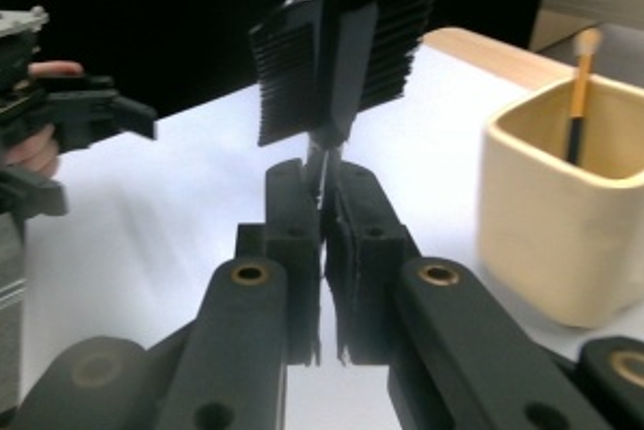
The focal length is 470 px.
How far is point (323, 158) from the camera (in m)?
0.09
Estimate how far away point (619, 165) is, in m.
0.27
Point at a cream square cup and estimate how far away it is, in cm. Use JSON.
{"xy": [584, 223], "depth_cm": 21.2}
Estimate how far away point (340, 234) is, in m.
0.09
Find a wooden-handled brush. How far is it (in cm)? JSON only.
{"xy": [588, 39], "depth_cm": 25.6}
